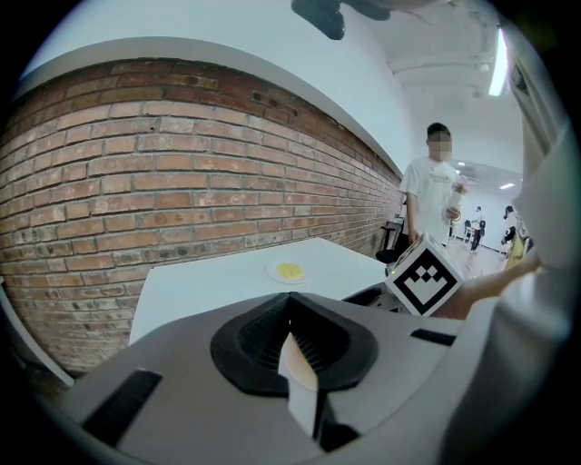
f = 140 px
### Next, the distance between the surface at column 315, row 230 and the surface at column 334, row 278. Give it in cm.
38.8 cm.

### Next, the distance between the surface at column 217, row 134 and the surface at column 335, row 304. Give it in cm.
52.5 cm.

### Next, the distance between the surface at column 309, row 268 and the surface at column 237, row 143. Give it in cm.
49.7 cm.

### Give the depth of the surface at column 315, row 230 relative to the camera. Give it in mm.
769 mm.

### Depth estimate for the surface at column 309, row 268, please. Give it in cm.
46.2 cm.

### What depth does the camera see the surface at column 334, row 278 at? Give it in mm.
412 mm.

